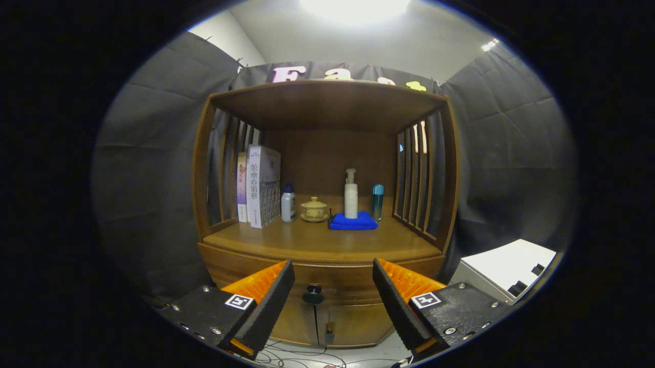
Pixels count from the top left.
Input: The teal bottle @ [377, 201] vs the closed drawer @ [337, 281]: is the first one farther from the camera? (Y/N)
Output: Y
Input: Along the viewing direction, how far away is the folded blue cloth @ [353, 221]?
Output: I'd say 46.8 cm.
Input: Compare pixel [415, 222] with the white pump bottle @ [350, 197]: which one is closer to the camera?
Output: Closer: pixel [415, 222]
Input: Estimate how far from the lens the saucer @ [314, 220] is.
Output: The depth is 50.3 cm.
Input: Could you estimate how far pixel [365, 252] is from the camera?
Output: Close to 31.0 cm.
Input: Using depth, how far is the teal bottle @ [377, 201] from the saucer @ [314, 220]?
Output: That's roughly 20.8 cm.
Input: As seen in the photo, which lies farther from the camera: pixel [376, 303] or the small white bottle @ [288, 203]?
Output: The small white bottle @ [288, 203] lies farther out.
